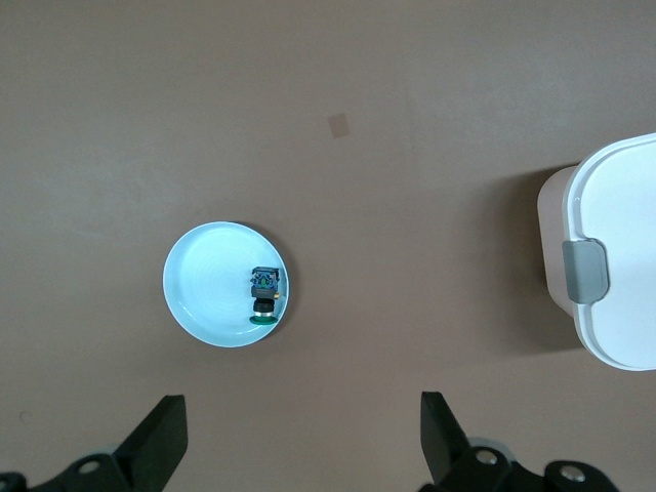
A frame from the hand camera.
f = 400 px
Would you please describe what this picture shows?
A view from above shows a small dark toy-like figure with a green base on a round light blue plate, a white lidded container with a grey latch at the right, and two black gripper fingers at the bottom edge.

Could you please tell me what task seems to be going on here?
Possibly picking up or placing a small object

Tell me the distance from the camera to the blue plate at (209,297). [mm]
587

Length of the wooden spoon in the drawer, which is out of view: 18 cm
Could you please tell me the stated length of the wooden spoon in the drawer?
The wooden spoon's stated length is 18 cm.

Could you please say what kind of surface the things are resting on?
A plain greyish-brown flat surface

